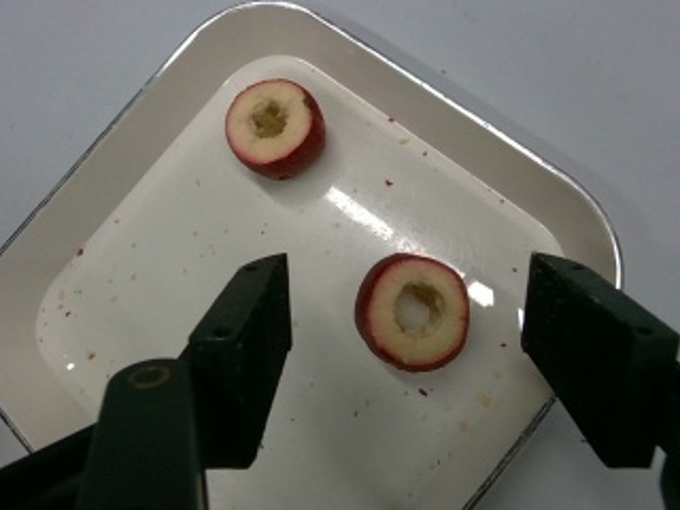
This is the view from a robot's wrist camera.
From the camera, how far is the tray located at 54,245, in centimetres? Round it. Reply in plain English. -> The range from the camera to the tray located at 54,245 is 16 cm.
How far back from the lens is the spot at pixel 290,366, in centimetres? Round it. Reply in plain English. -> Relative to the camera, the spot at pixel 290,366 sits at a depth of 14 cm.
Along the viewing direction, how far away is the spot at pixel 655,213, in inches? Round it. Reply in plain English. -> The z-distance from the camera to the spot at pixel 655,213 is 5 in.
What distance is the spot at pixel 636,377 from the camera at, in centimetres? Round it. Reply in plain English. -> The spot at pixel 636,377 has a depth from the camera of 6 cm.
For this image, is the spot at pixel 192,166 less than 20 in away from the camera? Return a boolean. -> true
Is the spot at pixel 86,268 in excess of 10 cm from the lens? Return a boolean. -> true
